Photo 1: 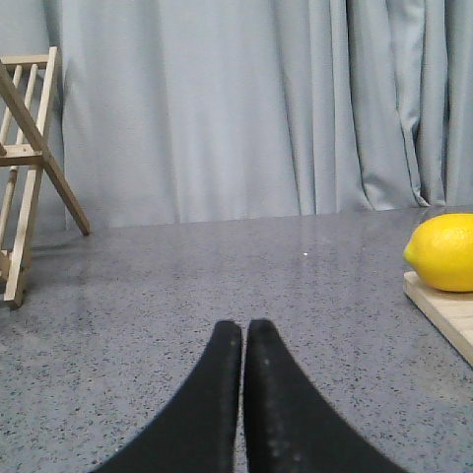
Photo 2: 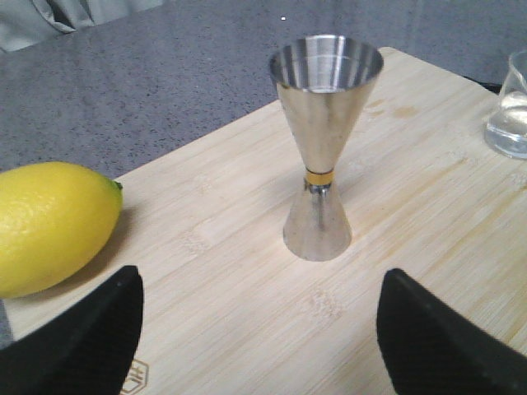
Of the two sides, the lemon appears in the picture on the left.
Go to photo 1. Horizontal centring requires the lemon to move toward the left.
